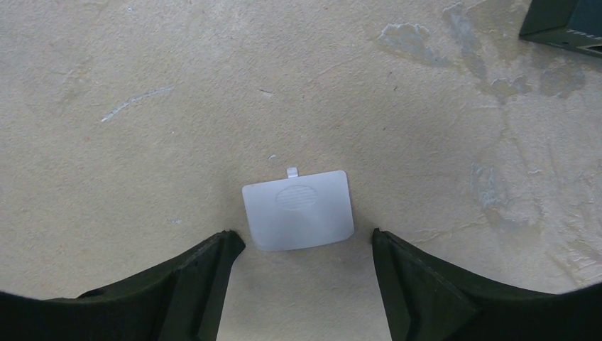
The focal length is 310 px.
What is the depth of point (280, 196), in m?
0.147
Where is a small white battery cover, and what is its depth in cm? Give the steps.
Pixel: (297, 206)
Edge pixels: (247, 216), (349, 199)
Size in the image = √((349 - 247)² + (216 - 199)²) = 103 px
Actual size ≈ 5.0 cm
Distance = focal length × actual size / size in the image = 310 × 5.0 / 103 = 15.0 cm
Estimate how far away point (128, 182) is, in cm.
14.5
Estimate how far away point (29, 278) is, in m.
0.159
